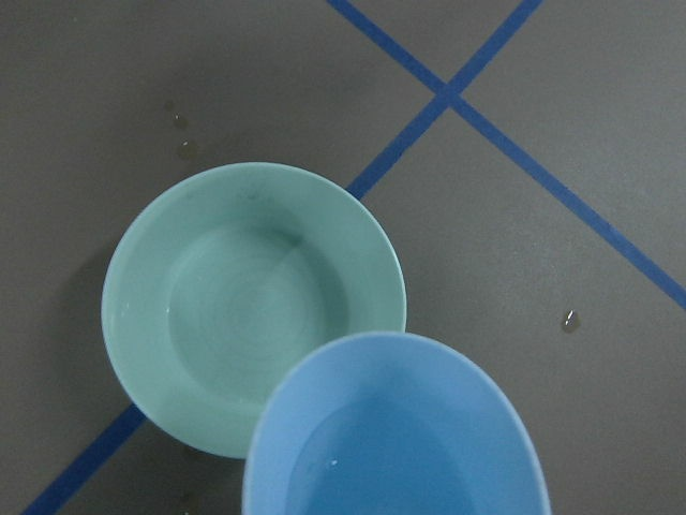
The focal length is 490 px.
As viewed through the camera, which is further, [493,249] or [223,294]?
[493,249]

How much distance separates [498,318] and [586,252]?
68 millimetres

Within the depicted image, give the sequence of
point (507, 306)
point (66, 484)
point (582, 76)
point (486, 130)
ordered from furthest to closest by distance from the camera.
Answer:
point (582, 76) > point (486, 130) > point (507, 306) > point (66, 484)

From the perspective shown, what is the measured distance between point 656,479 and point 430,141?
0.703 feet

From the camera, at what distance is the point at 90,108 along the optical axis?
25.2 cm

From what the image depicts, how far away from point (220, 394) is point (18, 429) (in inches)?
3.40

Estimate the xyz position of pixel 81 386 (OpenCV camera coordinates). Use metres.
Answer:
(-0.117, 0.059, 0.221)

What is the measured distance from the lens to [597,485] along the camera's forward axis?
0.248m

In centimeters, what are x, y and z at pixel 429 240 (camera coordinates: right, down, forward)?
(4.6, -0.8, 26.5)

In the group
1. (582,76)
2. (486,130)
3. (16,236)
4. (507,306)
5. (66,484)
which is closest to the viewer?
(66,484)

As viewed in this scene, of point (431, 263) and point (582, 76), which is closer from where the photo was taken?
point (431, 263)

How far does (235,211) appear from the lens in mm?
232

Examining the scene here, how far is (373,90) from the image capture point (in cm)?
28.1

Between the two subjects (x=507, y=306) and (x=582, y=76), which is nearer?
(x=507, y=306)

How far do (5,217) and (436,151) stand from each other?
221mm

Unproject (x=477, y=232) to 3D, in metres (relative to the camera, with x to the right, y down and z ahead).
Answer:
(0.073, -0.013, 0.271)

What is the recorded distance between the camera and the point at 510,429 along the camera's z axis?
153mm

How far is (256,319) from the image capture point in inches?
9.31

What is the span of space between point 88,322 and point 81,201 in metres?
0.059

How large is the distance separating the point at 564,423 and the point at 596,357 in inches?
1.57

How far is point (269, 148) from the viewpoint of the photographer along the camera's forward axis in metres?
0.263

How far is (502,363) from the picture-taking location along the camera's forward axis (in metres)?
0.255

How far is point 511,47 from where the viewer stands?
30.4cm
